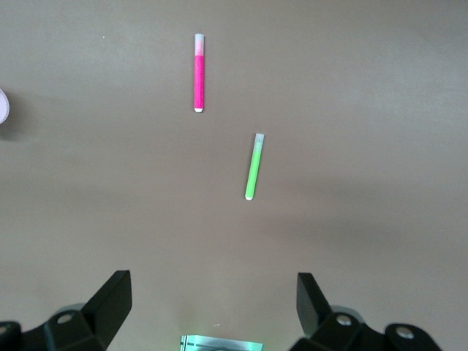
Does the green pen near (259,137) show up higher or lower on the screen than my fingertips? The green pen near (259,137) is higher in the frame.
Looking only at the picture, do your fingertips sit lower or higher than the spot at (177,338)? The fingertips are higher in the picture.
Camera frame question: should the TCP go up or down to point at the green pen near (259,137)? Up, in the camera frame.
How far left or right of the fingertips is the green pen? Looks like 5.9 cm right.
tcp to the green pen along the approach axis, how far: 38.9 cm along the approach axis.
